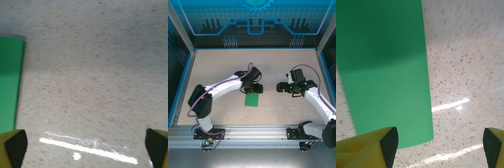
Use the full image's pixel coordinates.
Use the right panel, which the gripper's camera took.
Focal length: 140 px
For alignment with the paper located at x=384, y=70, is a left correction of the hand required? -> Yes.
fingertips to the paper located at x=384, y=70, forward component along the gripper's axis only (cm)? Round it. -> Approx. 8 cm.
